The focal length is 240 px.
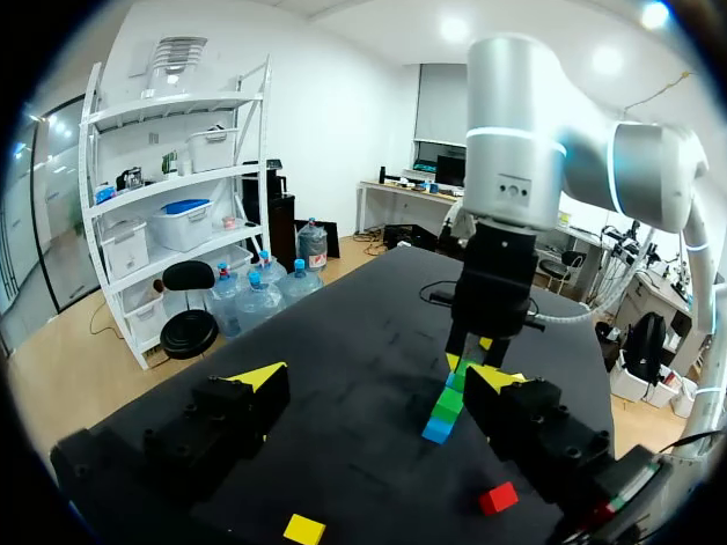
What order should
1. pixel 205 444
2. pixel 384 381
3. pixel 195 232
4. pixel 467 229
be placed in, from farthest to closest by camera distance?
pixel 195 232
pixel 384 381
pixel 467 229
pixel 205 444

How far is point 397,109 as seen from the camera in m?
2.57

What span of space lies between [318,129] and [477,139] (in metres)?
2.29

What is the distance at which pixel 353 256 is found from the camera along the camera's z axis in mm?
2456

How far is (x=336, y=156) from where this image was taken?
2.30m

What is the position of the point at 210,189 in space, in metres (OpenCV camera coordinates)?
(-1.129, -0.612, 1.456)

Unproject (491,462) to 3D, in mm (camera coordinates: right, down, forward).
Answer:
(154, 234, 200)

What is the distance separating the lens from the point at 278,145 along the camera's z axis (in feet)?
5.88

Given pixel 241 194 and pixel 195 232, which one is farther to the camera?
pixel 241 194

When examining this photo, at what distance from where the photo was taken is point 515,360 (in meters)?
0.36

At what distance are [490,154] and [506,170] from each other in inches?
0.74

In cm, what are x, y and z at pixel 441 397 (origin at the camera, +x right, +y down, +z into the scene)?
(8.8, 14.3, 24.3)

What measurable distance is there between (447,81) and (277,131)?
7.309 feet

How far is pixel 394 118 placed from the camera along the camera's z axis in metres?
2.61

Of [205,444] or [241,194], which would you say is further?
[241,194]

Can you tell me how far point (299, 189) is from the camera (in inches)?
84.04

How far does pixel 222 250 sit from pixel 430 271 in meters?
1.41

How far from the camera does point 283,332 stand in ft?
1.35

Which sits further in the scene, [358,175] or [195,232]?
[358,175]

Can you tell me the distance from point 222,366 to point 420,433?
1.016ft

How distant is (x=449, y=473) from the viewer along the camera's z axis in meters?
0.20

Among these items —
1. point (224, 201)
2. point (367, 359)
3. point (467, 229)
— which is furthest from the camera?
point (224, 201)

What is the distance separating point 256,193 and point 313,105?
1043mm
